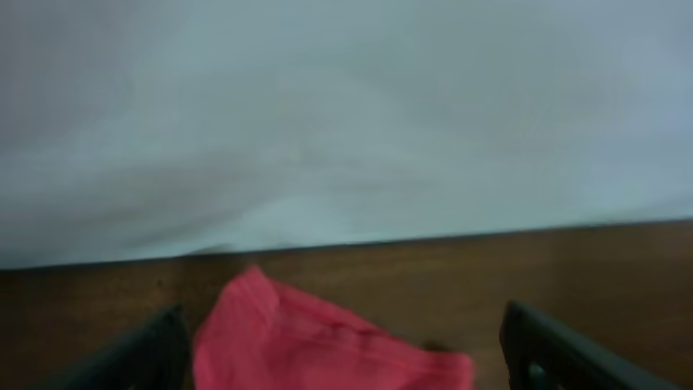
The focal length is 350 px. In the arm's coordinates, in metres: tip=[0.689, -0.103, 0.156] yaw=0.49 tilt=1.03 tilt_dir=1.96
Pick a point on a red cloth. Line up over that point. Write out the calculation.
Red cloth: at (279, 341)
Spot straight below the gripper: (300, 374)
Gap right in the picture ~ -0.015 m
Gap up in the picture ~ 0.019 m
Picture right, in the arm's axes = (cos(yaw), sin(yaw)) = (cos(0.49), sin(0.49)) = (0.882, 0.471)
Picture up, in the arm's axes = (-sin(yaw), cos(yaw)) = (-0.471, 0.882)
Move = gap right * picture right + gap up * picture up = -0.015 * (0.882, 0.471) + 0.019 * (-0.471, 0.882) = (-0.022, 0.010) m
Target = tip + move = (0.689, -0.103) + (-0.022, 0.010) = (0.667, -0.093) m
Distance to move = sqrt((-0.022)**2 + 0.010**2) = 0.024 m
Lined up already (within 0.02 m)? 0.024 >= 0.02, so no
